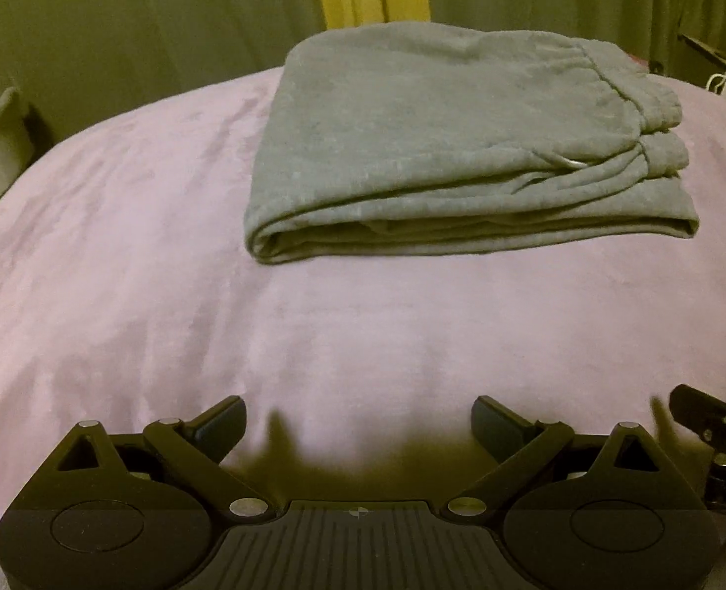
Looking at this photo, would you say the point at 376,583 is nearer to the camera than the point at 264,62? -> Yes
i need the depth for the point at 348,489
Measure in cm. Round it. -> Approximately 16 centimeters
Is it the case that the point at 238,393 lies farther from the camera than the point at 483,540? -> Yes
Camera distance of the point at 277,448? Measure in cm. Round it. -> Approximately 18 centimeters
For this image, determine the depth of the point at 621,414. Measure in cm. Round it. -> Approximately 16 centimeters
Estimate how far the point at 348,489 lies from the point at 264,62 in the physical scene. Measure in cm. Round it. -> Approximately 130 centimeters
What is the true 3D distance from the point at 621,414 to the point at 238,393? Measure in cm. Round it. -> Approximately 21 centimeters
